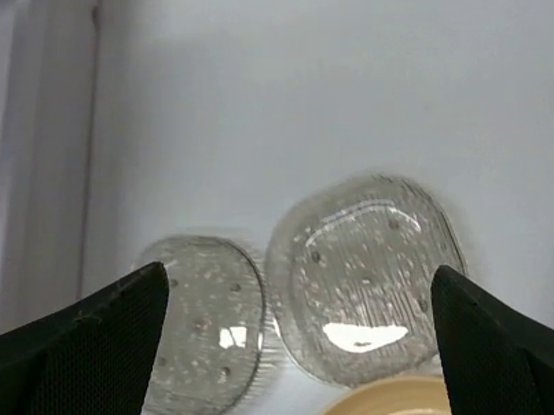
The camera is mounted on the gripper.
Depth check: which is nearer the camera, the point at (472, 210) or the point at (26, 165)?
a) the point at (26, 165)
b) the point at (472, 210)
b)
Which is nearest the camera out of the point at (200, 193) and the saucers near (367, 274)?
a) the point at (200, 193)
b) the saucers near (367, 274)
b)
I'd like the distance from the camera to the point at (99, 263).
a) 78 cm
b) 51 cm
b)
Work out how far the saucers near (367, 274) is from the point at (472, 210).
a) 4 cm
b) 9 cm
b)
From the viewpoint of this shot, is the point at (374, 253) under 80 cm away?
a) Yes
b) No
a)
